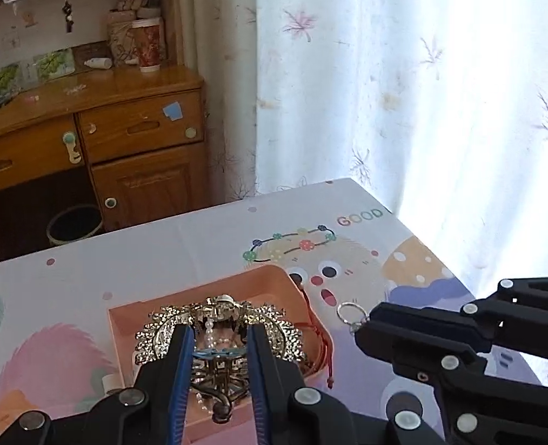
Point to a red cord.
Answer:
(319,335)

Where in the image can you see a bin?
[74, 231]

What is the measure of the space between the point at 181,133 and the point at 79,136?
11.06 inches

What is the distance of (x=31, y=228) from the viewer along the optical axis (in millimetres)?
1067

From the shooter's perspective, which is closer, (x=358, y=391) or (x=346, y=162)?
(x=358, y=391)

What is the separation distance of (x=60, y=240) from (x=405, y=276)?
42.80 inches

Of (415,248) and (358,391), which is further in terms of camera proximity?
(415,248)

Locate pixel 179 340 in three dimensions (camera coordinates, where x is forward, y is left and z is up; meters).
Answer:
(0.103, 0.031, -0.039)

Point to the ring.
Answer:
(349, 311)

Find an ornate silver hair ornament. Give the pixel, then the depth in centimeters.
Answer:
[216, 322], 14.0 centimeters

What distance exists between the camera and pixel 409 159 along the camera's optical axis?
17.33 inches

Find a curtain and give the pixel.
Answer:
[446,65]

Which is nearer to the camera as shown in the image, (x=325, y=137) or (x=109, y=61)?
(x=325, y=137)

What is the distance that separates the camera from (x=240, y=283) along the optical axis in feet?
1.089

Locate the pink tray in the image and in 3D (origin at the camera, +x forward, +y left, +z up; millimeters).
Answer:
(273,278), at (342, 0, -58)

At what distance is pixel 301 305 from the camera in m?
0.310

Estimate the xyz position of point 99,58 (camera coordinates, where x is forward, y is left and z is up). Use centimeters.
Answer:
(98.9, 61.2, 61.9)

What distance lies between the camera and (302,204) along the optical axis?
0.505m

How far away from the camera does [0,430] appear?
186 millimetres

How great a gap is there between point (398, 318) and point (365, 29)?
444mm

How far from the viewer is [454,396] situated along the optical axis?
0.093 m

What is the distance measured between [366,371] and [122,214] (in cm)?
84.1

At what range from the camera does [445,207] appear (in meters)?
0.401
